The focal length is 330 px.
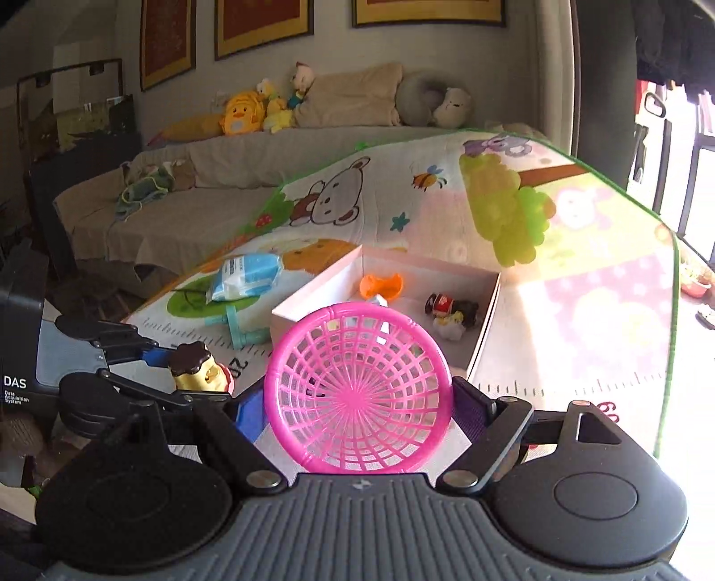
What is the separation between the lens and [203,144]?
155.9cm

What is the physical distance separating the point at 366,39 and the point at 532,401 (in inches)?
63.05

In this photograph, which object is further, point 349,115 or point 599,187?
point 349,115

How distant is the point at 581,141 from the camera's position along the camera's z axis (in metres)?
0.753

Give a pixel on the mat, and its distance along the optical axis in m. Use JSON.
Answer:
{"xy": [581, 313], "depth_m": 0.379}

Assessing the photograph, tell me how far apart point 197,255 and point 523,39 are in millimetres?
1543

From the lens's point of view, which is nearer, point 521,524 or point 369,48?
point 521,524

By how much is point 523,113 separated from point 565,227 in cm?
99.0

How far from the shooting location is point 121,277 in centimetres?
125.7

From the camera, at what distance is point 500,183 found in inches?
21.75

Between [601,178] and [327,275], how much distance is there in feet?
1.674

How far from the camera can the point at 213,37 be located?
4.627ft

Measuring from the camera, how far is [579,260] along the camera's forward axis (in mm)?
431

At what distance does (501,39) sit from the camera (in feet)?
3.236

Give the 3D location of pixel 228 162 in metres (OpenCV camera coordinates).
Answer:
(-0.700, -0.729, 1.542)

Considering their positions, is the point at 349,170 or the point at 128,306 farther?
the point at 128,306

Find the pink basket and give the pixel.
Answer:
[358,389]

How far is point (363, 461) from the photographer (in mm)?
116

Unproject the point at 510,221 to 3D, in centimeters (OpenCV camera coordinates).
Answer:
(25.4, -13.6, 52.1)
